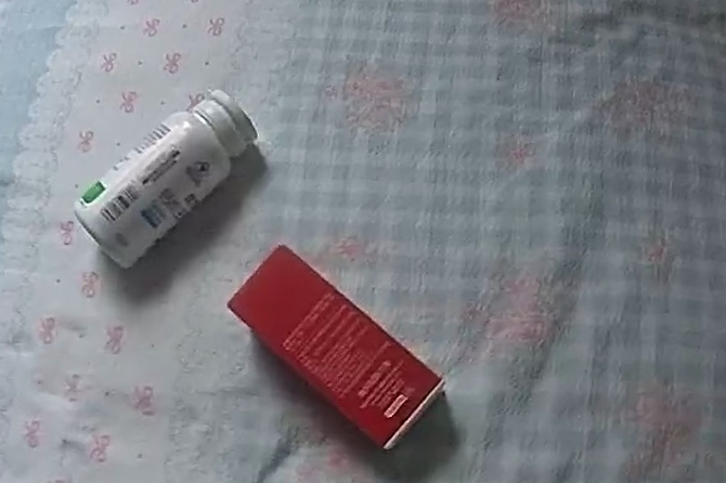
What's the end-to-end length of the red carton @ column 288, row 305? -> 102 mm
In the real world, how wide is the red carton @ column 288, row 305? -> 40 mm
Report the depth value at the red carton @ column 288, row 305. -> 302 mm
